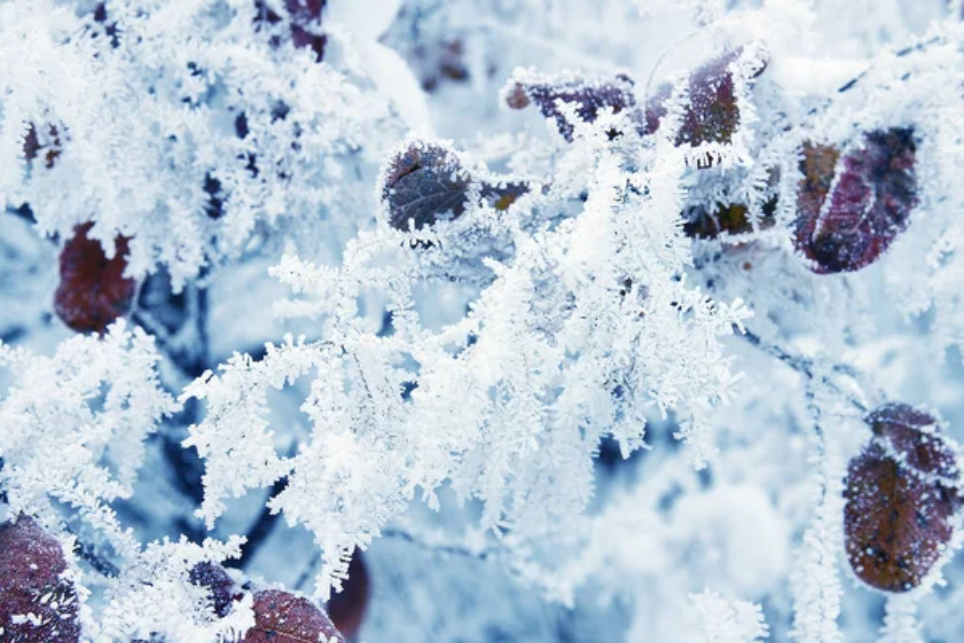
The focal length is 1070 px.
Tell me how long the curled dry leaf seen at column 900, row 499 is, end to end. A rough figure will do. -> Physically, the curled dry leaf seen at column 900, row 499 is about 0.04 metres in length.
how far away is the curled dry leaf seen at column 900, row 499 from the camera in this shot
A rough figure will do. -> Measured from the camera, the curled dry leaf seen at column 900, row 499 is 0.23 metres away.
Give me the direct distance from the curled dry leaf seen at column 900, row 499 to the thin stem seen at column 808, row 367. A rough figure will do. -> Going straight from the curled dry leaf seen at column 900, row 499 to the thin stem seen at column 808, row 367 covers 0.03 metres.
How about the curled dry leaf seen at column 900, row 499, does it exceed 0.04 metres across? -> No
